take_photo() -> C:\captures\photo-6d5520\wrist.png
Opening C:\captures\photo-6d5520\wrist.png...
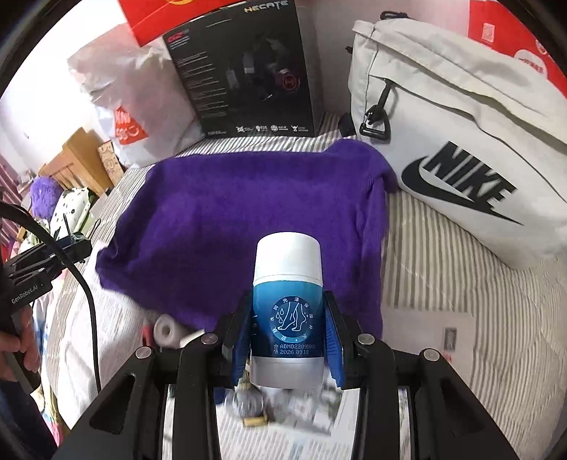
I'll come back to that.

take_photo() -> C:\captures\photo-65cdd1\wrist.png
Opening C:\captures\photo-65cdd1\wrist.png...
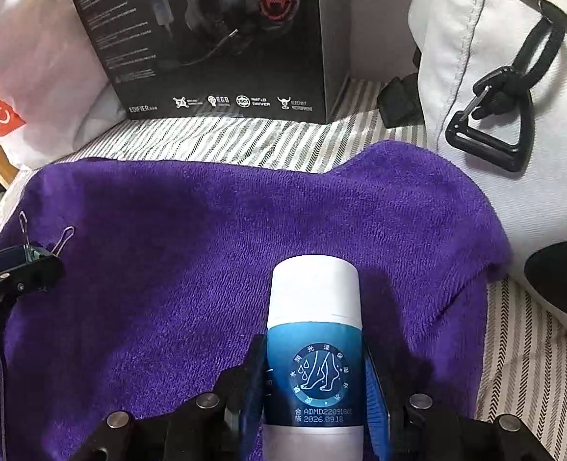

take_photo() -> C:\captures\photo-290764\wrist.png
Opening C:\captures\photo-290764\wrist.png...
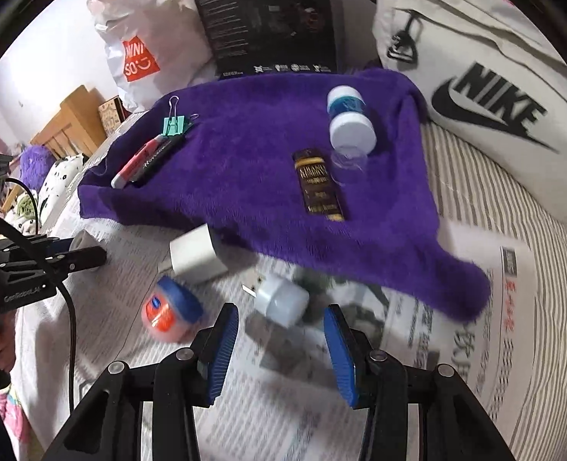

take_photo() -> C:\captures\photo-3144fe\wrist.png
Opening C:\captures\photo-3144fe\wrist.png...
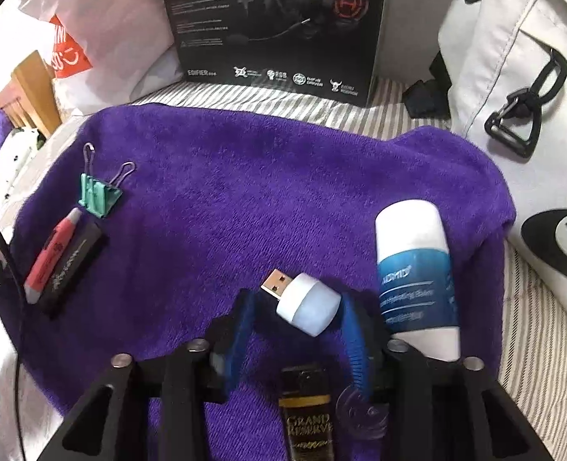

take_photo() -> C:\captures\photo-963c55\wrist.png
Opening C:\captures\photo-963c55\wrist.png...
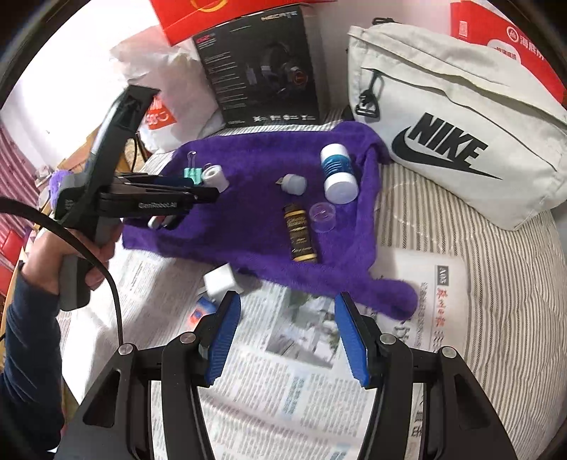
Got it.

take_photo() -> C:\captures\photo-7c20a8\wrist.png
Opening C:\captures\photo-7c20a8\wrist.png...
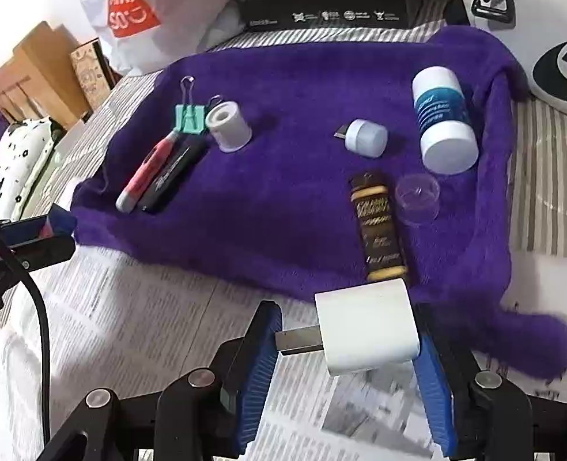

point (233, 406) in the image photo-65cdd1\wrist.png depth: 0.068 m.
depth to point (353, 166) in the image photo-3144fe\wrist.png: 0.142 m.
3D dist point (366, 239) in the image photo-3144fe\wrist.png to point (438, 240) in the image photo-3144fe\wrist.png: 0.044 m.
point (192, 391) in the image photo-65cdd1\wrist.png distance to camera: 0.119 m.
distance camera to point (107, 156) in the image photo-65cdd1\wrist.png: 0.254 m.
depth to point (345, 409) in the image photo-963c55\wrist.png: 0.131 m.
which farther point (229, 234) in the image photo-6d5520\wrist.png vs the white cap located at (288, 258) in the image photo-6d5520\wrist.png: Point (229, 234) in the image photo-6d5520\wrist.png.
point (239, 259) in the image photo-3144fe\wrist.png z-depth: 0.140 m.
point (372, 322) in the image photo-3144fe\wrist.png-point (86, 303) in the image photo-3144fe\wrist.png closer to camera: Point (372, 322) in the image photo-3144fe\wrist.png.
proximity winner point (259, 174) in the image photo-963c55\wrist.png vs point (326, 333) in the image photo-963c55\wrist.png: Point (326, 333) in the image photo-963c55\wrist.png.
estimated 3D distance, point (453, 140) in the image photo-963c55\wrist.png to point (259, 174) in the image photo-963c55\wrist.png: 0.257 m.
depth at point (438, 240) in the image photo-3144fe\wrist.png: 0.100 m.
